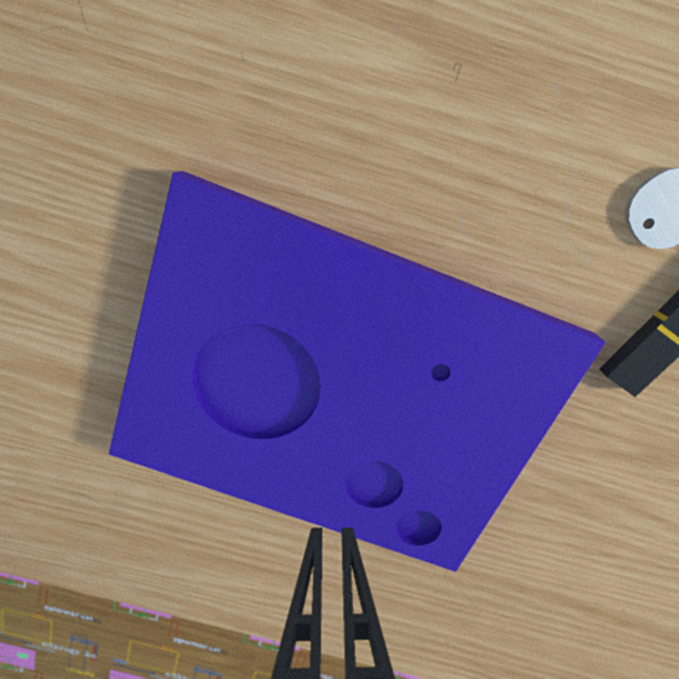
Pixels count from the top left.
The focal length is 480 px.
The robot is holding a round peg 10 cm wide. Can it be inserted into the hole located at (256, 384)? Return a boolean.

false

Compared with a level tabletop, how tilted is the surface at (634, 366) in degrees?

0

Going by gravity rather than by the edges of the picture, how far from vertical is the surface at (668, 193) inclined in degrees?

90

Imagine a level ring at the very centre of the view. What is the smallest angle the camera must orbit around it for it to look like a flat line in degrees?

68

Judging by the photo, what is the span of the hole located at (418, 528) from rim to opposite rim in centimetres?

2

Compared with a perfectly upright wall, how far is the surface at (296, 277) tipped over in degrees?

90

